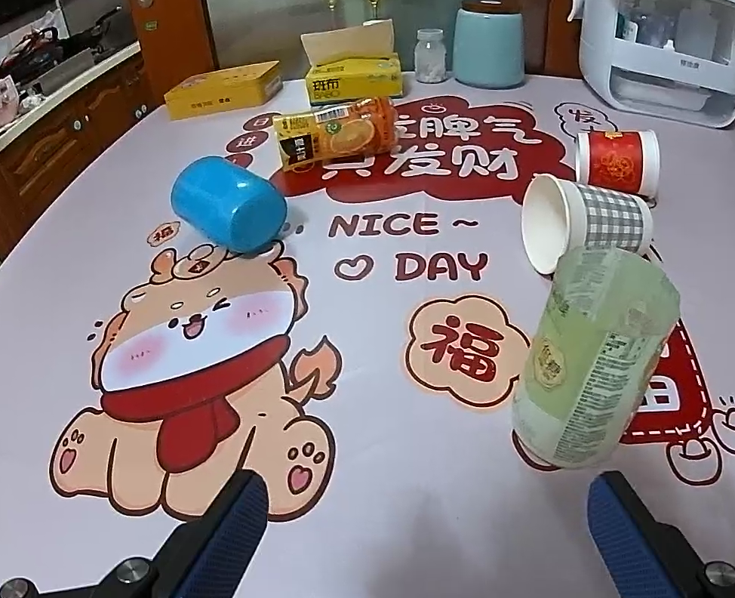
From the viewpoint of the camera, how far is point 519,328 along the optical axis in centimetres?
29.4

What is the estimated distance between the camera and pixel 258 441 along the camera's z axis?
10.01 inches

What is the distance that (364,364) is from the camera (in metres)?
0.286

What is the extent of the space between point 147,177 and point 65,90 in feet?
4.029

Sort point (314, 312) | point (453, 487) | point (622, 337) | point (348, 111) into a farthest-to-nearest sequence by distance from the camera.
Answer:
point (348, 111)
point (314, 312)
point (453, 487)
point (622, 337)

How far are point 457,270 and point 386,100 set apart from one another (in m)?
0.225

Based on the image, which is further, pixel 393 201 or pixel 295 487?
pixel 393 201

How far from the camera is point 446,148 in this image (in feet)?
1.609

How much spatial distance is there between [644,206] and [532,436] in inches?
8.13

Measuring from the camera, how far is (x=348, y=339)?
11.92 inches

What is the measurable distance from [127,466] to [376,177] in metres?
0.341

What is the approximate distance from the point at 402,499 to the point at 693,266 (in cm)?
30.9

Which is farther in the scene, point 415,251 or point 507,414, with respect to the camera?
point 415,251

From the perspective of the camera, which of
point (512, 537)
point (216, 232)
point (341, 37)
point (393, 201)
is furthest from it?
point (341, 37)

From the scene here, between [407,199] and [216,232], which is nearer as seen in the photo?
[216,232]

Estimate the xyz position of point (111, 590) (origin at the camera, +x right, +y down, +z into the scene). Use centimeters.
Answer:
(-4.9, 5.0, 6.3)

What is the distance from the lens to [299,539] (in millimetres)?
209

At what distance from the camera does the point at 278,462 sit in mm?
243

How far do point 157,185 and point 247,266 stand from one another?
0.247 m

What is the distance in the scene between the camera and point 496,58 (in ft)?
1.980

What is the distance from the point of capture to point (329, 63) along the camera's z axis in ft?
2.031

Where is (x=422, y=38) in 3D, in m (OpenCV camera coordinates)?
(0.073, -0.401, 0.630)

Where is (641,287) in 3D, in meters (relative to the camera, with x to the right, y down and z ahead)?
(0.112, -0.007, 0.169)
